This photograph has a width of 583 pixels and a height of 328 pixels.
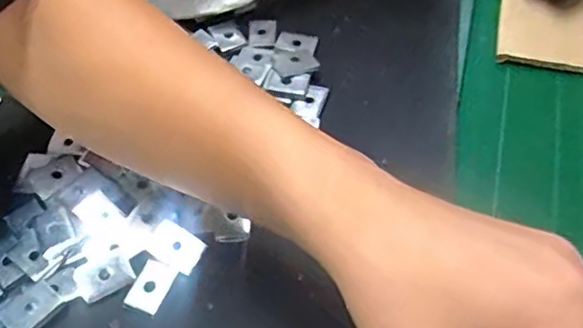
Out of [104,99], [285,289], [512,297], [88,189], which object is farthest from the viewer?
[88,189]

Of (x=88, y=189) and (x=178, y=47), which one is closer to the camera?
(x=178, y=47)

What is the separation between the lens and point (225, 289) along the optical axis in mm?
318

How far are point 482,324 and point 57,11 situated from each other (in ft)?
0.77

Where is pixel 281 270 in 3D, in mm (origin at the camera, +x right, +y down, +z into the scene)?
(-5, 57, 321)

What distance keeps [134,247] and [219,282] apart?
0.05 metres

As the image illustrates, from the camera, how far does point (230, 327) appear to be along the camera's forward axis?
1.011ft

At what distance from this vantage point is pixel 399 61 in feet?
1.41

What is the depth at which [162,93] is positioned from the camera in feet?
0.90

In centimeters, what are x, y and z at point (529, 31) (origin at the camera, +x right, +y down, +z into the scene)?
(17.7, -9.8, 44.8)

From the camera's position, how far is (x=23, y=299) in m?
0.31

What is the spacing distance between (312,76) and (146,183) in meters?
0.13

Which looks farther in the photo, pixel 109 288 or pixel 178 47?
pixel 109 288

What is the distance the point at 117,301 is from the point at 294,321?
0.09 meters

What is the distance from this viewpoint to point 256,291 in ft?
1.04

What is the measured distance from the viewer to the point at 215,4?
425 mm

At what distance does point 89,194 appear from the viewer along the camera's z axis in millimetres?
348

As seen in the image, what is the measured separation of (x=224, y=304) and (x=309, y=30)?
0.710ft

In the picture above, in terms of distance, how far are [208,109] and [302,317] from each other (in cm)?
11.9

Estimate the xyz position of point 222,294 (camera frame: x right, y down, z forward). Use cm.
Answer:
(-3.6, 6.9, 31.7)

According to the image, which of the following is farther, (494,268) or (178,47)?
(178,47)

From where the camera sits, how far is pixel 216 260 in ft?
1.08

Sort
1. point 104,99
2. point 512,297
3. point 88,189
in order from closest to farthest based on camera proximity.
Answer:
point 512,297 < point 104,99 < point 88,189
